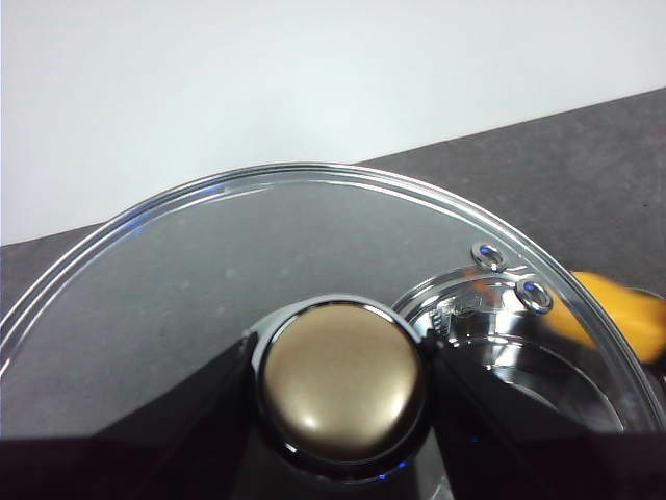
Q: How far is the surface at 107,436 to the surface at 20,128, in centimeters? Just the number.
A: 77
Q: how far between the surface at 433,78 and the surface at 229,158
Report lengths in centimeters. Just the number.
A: 36
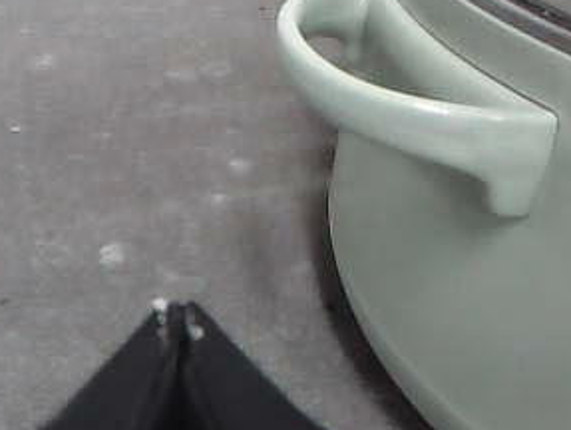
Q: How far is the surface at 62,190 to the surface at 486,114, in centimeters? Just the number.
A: 21
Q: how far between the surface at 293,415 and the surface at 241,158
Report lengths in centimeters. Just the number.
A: 28
